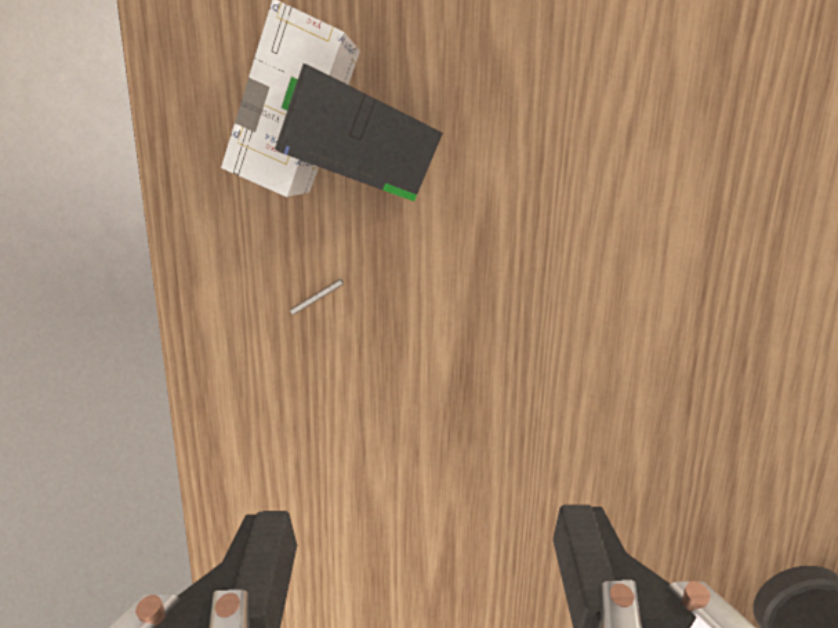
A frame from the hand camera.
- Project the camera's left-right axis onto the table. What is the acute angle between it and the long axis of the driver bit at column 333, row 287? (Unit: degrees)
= 32
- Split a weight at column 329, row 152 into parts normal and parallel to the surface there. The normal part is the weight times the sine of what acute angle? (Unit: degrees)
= 51
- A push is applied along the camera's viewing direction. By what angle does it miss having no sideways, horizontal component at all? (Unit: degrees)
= 16
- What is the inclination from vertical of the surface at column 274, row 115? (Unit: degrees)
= 90
